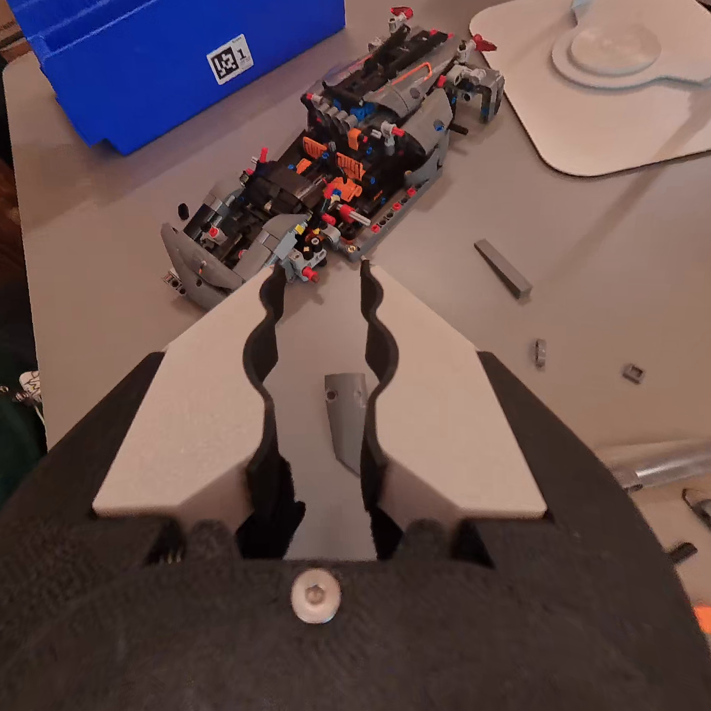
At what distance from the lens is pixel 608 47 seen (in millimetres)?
316

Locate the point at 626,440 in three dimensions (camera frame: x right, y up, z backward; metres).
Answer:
(0.133, -0.039, -0.226)

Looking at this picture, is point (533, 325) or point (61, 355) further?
point (61, 355)

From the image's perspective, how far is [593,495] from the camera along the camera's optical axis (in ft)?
0.23

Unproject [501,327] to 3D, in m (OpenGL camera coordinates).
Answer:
(0.085, 0.019, -0.256)

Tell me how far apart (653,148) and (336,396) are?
271 mm

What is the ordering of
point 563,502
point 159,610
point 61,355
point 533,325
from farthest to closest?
point 61,355, point 533,325, point 563,502, point 159,610

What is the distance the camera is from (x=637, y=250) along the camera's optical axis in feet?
0.86

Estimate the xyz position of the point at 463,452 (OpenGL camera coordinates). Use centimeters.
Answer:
(1.8, -1.6, -7.6)

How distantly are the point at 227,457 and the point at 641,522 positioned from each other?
64 mm

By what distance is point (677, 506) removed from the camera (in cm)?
21.4

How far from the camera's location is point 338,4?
0.37 m

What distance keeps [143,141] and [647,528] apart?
44.7 cm

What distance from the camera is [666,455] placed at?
0.21m

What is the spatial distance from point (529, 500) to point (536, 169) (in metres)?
0.29

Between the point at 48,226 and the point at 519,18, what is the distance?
0.47 meters

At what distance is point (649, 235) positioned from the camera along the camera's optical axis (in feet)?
0.87

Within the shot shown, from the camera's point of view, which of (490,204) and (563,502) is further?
(490,204)

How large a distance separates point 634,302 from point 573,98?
0.18 metres

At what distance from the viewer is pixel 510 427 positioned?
81 millimetres

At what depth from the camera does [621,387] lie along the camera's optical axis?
0.23 meters

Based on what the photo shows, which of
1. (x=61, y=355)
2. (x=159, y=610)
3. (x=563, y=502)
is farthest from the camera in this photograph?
(x=61, y=355)
